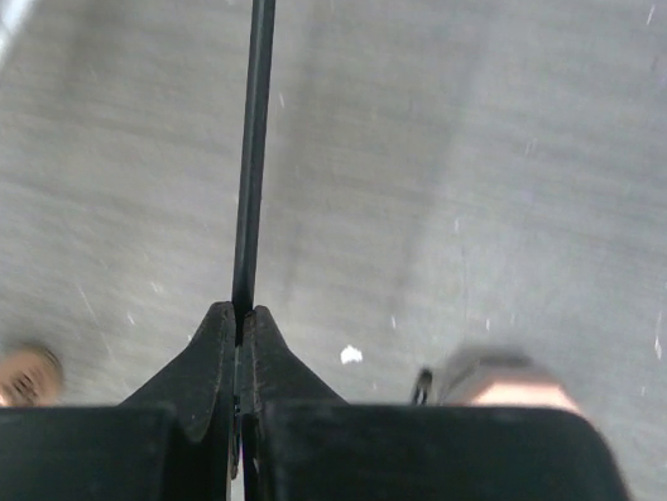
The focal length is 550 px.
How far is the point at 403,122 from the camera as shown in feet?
0.872

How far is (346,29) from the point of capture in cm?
25.9

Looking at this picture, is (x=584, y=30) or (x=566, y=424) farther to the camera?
(x=584, y=30)

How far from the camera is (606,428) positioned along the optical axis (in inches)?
11.38

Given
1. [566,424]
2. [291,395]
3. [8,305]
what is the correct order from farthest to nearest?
[8,305] → [291,395] → [566,424]

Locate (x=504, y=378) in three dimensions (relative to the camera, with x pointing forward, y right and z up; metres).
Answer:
(0.261, 0.076, -0.058)

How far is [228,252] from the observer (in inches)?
10.80

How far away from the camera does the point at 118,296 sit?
27.7 cm

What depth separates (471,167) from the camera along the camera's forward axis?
26.9 centimetres

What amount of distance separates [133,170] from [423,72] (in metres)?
0.149

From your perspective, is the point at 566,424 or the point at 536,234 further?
the point at 536,234

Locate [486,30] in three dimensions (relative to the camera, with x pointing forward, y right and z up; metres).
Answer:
(0.260, 0.068, 0.100)

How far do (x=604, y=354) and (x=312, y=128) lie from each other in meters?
0.177

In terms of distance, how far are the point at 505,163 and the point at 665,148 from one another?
68 mm

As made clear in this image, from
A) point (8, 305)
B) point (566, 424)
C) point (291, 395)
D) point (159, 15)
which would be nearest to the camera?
point (566, 424)

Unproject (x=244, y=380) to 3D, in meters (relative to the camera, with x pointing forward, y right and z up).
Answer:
(0.094, -0.016, -0.023)

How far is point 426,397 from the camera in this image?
0.938 ft

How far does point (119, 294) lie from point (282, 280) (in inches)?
3.44

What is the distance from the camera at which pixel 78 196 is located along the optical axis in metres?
0.269

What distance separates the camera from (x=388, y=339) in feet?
0.924

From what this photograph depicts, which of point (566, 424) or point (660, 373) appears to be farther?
point (660, 373)

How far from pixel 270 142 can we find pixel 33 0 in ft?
0.461

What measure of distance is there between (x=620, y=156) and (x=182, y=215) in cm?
20.7
